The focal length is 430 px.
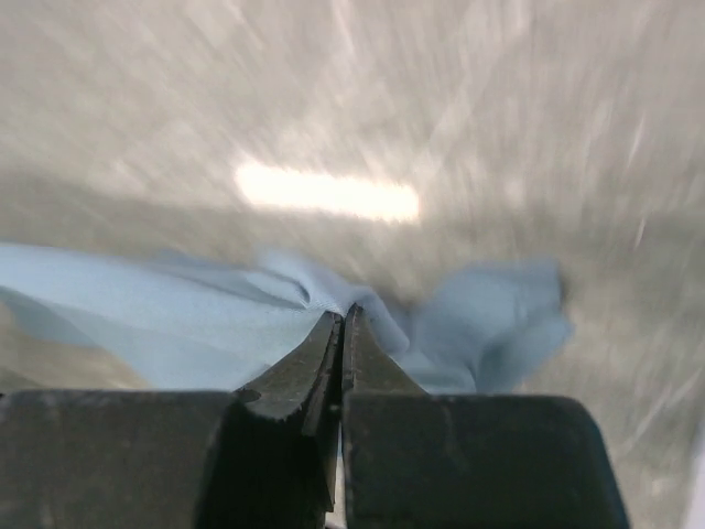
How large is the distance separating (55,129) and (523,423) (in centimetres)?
60.7

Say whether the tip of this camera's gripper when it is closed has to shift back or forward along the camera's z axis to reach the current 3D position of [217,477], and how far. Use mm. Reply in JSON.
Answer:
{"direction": "back", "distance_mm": 116}

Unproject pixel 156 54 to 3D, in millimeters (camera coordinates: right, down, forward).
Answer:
(-215, -218, 451)

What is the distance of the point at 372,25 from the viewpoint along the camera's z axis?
0.38m

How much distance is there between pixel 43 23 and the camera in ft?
1.65

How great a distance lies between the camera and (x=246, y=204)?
0.41 metres

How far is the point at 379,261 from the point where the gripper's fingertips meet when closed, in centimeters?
21.9

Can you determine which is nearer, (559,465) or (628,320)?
(559,465)

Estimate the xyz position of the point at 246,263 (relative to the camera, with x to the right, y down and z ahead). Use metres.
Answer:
(-0.107, 0.001, 0.405)

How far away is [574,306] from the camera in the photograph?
1.046 ft

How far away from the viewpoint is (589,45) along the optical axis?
324mm

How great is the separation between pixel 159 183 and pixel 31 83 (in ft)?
0.77

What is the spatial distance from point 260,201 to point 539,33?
272 millimetres

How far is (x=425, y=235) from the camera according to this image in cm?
35.5

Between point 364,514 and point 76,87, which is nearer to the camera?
point 364,514

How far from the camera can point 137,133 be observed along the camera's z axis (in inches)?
17.86

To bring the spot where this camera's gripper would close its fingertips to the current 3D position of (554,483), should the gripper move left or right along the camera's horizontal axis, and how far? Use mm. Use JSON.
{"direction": "right", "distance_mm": 19}

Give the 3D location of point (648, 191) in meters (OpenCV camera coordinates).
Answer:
(0.206, -0.051, 0.308)

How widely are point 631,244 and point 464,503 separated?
33.9cm

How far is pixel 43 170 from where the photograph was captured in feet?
1.62

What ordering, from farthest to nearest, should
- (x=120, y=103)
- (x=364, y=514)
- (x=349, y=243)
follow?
1. (x=120, y=103)
2. (x=349, y=243)
3. (x=364, y=514)

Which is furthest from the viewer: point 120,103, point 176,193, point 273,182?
point 120,103

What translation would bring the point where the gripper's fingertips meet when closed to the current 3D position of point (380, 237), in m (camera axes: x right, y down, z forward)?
(0.022, -0.039, 0.218)

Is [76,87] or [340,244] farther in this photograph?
[76,87]

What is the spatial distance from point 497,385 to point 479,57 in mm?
260

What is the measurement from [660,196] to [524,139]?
0.339ft

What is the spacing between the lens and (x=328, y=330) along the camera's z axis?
0.380 ft
